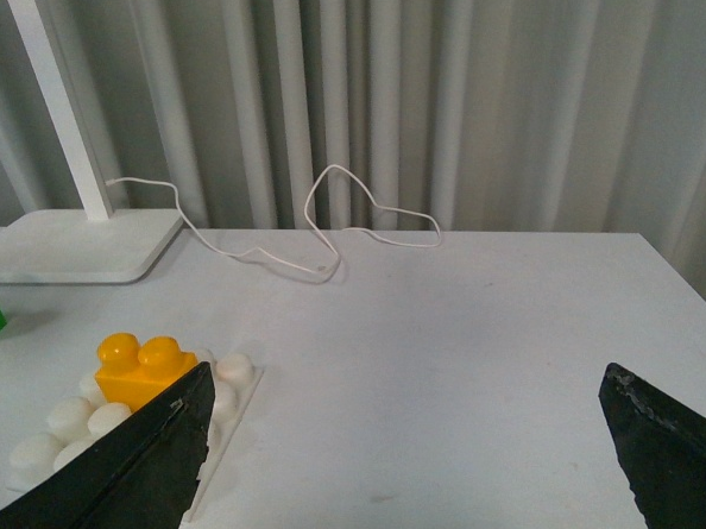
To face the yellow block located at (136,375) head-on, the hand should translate 6.0 in to the left and 5.6 in down.
